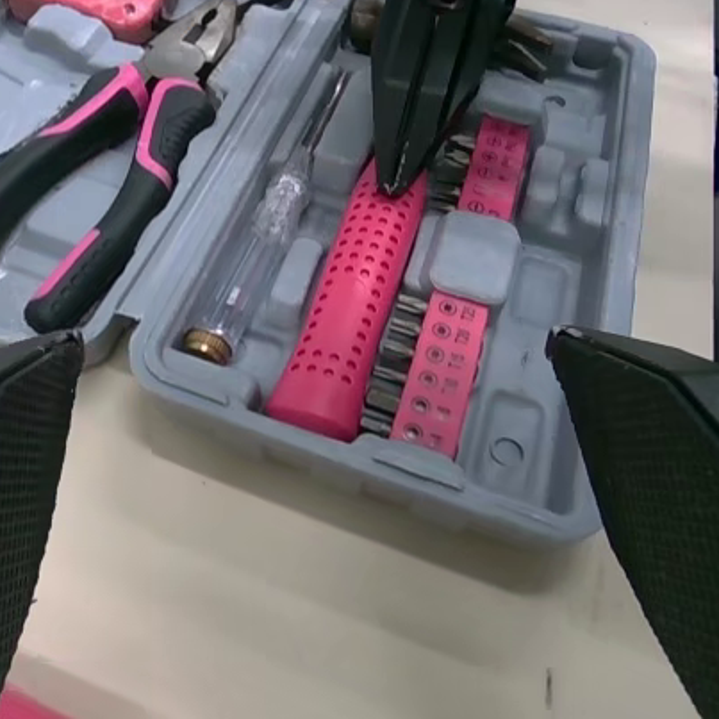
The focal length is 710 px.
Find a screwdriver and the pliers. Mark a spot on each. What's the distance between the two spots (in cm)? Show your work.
Screwdriver: pixel (227, 309), depth ~ 18.8 cm
Pliers: pixel (156, 95), depth ~ 23.4 cm
Offset in the image plane ~ 7.5 cm
Depth offset = 23.4 - 18.8 = 4.6 cm
Total distance = sqrt(offset in the image plane**2 + depth offset**2) = sqrt(7.5**2 + 4.6**2) = 8.8 cm
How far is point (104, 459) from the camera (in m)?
0.175
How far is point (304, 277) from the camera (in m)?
0.196
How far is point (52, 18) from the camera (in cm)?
26.4
